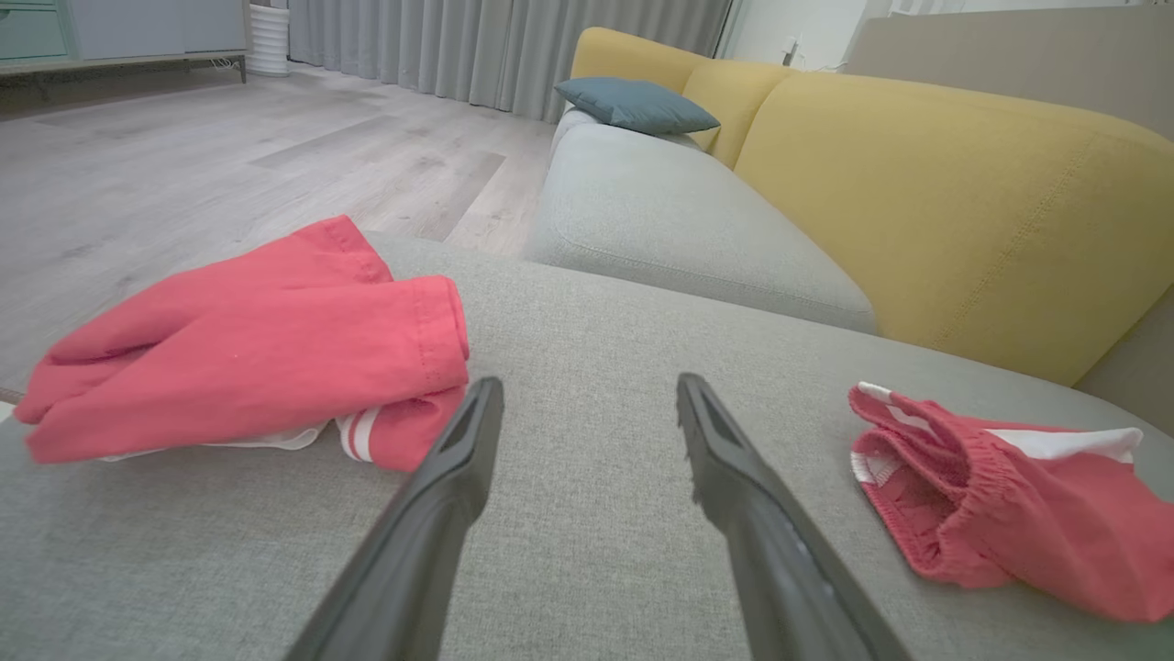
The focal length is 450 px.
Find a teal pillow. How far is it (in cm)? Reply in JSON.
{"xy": [629, 104], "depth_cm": 155.1}
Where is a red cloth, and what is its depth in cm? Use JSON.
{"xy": [279, 341], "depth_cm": 18.6}
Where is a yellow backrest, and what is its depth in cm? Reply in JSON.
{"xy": [984, 200], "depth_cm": 60.6}
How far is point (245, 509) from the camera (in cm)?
18.5
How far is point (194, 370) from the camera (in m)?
0.170
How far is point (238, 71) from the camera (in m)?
2.545
